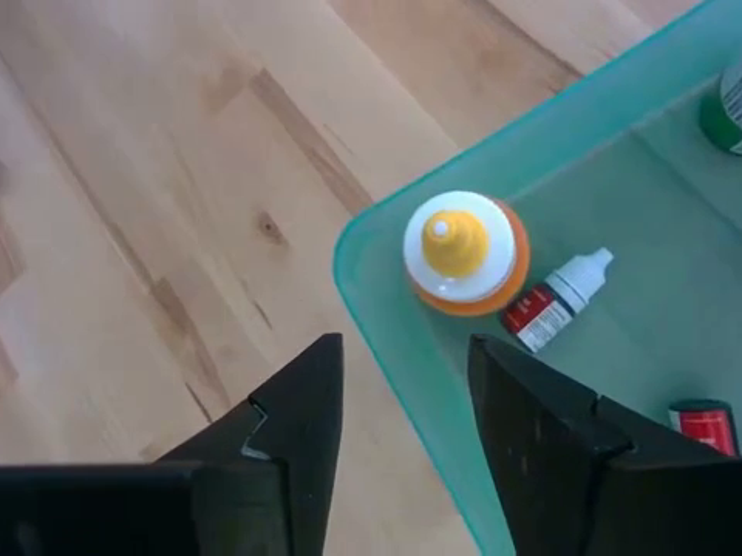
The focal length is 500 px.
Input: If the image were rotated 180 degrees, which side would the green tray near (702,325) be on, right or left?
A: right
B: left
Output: B
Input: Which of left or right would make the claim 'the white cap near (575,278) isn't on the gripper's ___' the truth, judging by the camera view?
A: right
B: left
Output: B
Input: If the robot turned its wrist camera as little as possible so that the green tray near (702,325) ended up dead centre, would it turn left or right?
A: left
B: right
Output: B
